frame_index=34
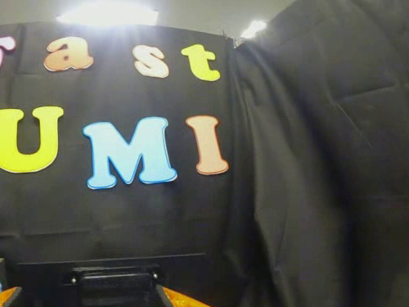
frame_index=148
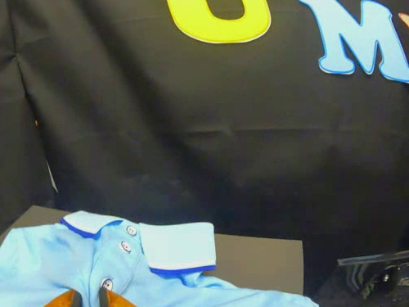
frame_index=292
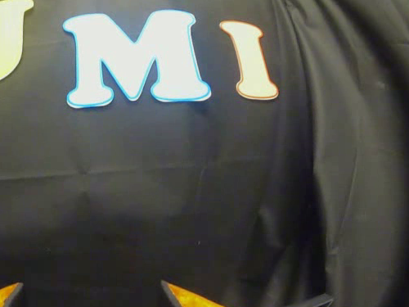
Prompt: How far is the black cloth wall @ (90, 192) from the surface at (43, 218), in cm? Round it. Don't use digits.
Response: Fifteen centimetres

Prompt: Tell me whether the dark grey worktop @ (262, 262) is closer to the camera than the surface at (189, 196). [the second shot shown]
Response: Yes

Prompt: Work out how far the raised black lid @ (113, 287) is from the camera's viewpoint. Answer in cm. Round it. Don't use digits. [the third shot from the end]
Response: Forty centimetres

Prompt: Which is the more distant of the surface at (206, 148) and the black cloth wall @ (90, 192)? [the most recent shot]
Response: The surface at (206, 148)

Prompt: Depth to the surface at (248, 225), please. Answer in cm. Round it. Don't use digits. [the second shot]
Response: Ninety-one centimetres

